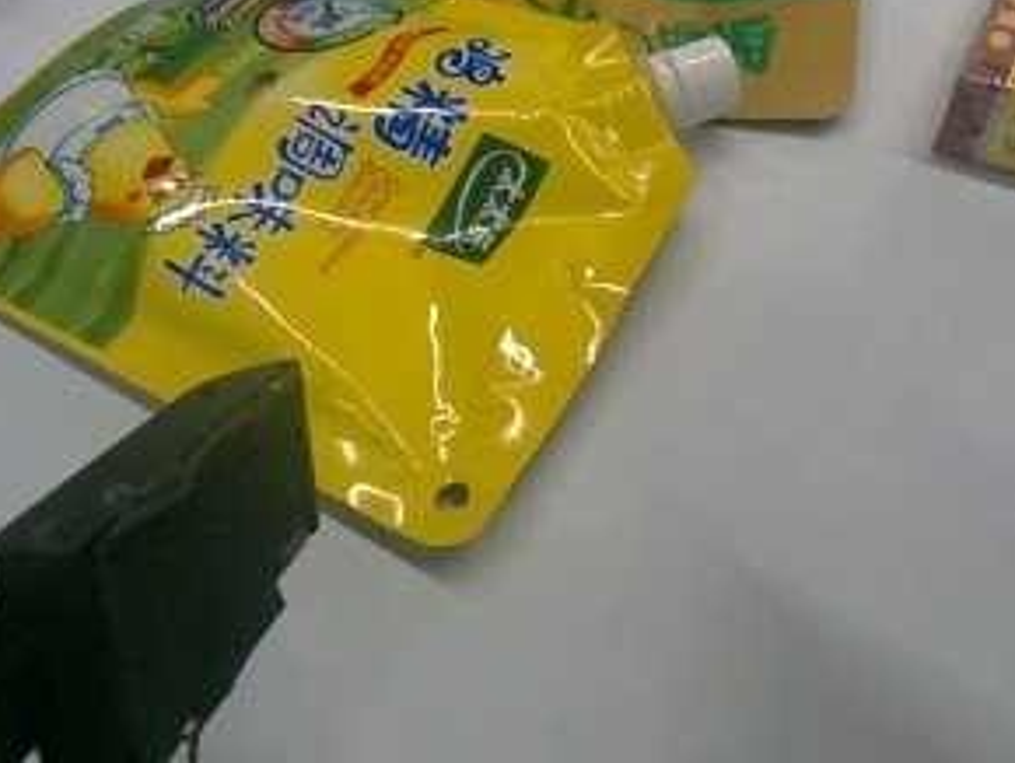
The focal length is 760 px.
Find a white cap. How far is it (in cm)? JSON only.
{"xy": [694, 71], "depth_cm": 19.7}
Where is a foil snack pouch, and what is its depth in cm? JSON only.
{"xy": [337, 169], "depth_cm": 18.7}
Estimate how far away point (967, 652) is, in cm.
13.1
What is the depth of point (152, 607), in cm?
6.1
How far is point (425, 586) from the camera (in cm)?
14.3
